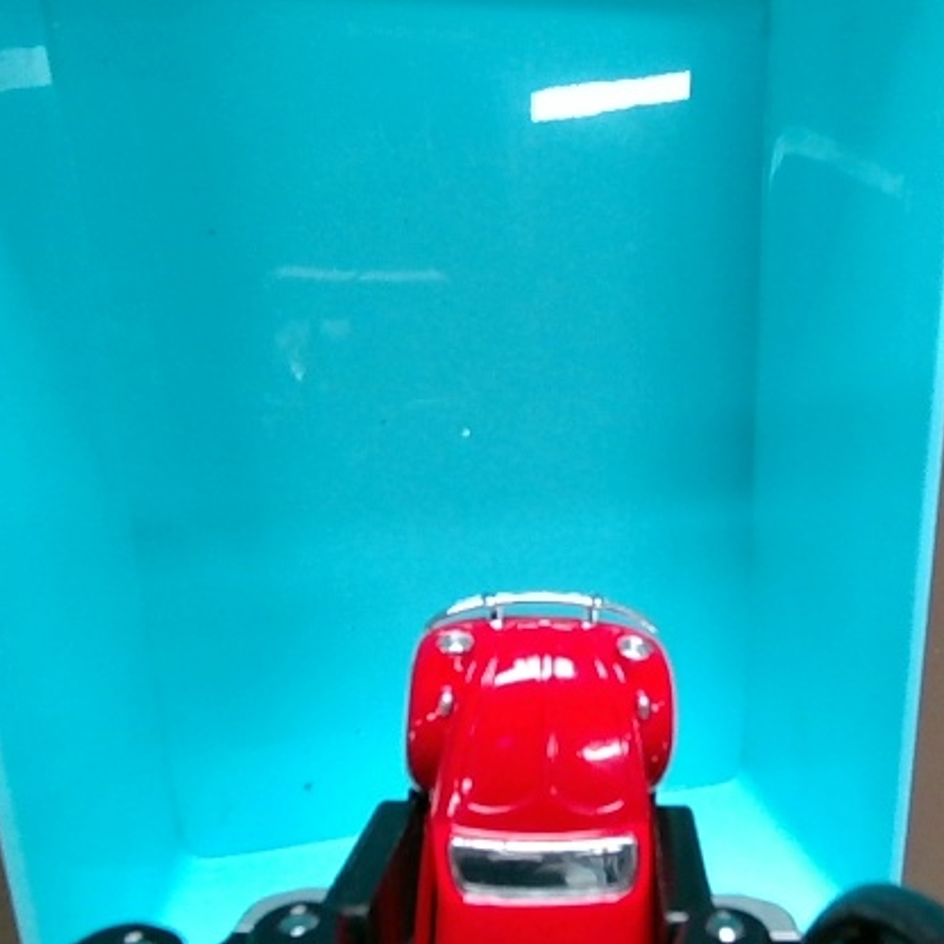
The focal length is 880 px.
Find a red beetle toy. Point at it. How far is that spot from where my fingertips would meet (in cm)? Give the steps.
Where the fingertips would meet: at (537, 852), depth ≈ 16.4 cm
Red beetle toy: at (541, 711), depth ≈ 14.4 cm
Forward = object depth − fingertip depth = 14.4 − 16.4 = -2.0 cm
Right of the fingertips ≈ 0.2 cm
Down from the fingertips ≈ -3.0 cm
Distance = √(forward² + right² + down²) = √((-2.0)² + 0.2² + (-3.0)²) = 3.6 cm
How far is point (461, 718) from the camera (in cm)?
14.6
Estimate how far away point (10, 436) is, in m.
0.208
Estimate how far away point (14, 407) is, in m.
0.211
